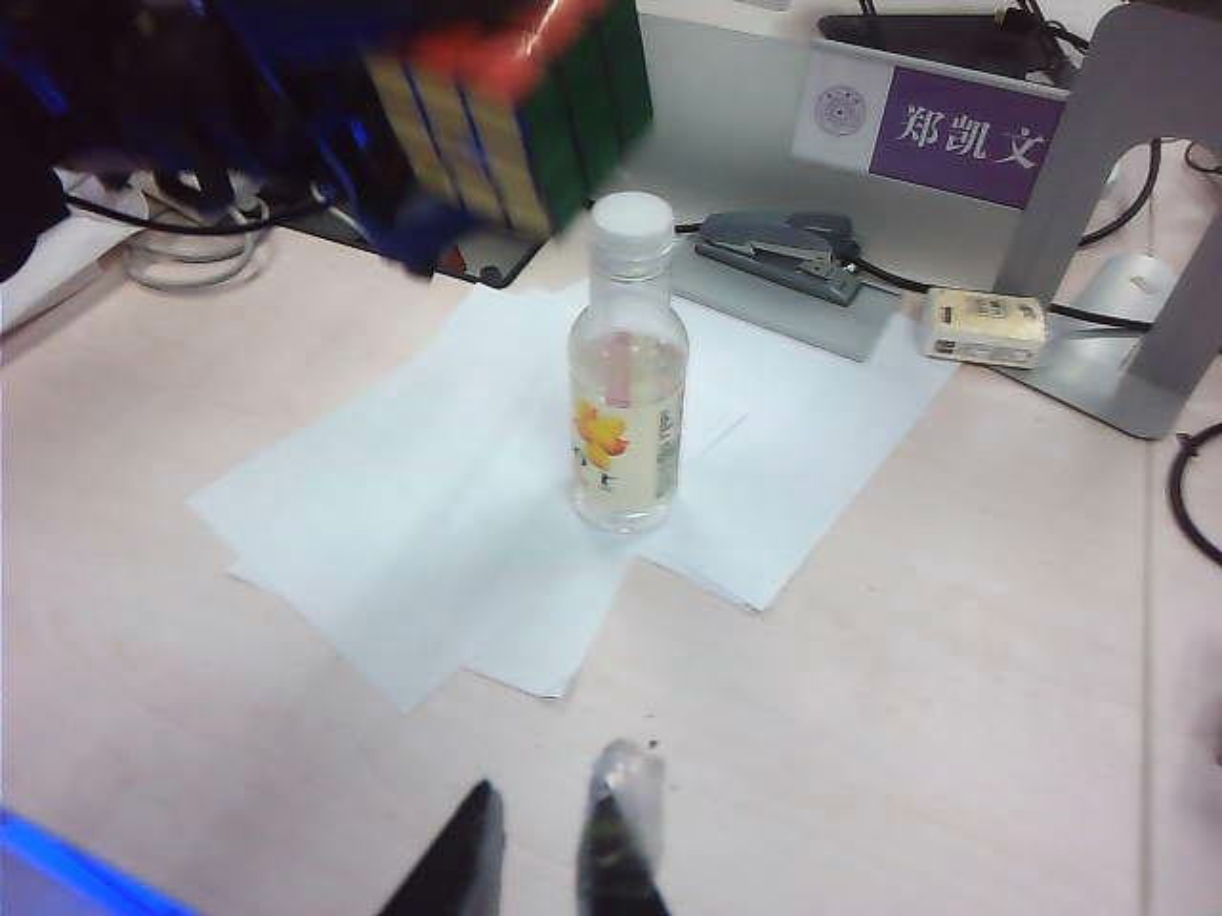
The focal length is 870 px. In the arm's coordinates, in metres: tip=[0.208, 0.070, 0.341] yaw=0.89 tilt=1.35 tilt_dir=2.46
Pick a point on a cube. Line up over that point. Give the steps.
Cube: pixel (501, 119)
Spot straight below the gripper: below the image
Error right in the image ≈ -0.028 m
Error up in the image ≈ 0.187 m
Image right, in the arm's axes = (cos(yaw), sin(yaw)) = (cos(0.89), sin(0.89)) = (0.629, 0.777)
Image up, in the arm's axes = (-sin(yaw), cos(yaw)) = (-0.777, 0.629)
Move = error right × image right + error up × image up = -0.028 × (0.629, 0.777) + 0.187 × (-0.777, 0.629) = (-0.163, 0.096) m
Goal = tip + move = (0.208, 0.070) + (-0.163, 0.096) = (0.045, 0.166) m
Distance to move = √((-0.163)² + 0.096²) = 0.189 m
Lined up already (within 0.02 m)? 0.189 ≥ 0.02, so no
